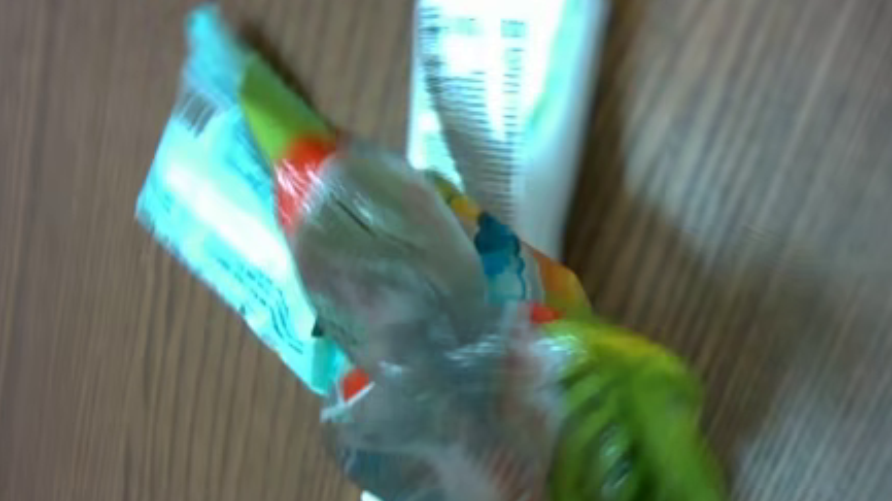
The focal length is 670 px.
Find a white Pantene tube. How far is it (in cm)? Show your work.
Position in the image: (513, 13)
Opposite edges: (412, 84), (589, 114)
Size in the image = √((589 - 412)² + (114 - 84)²) = 180 px
Actual size ≈ 5.0 cm
Distance from the camera = focal length · actual size / size in the image = 670 · 5.0 / 180 = 18.6 cm
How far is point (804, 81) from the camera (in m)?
0.18
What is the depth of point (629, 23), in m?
0.19
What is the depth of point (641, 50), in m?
0.19
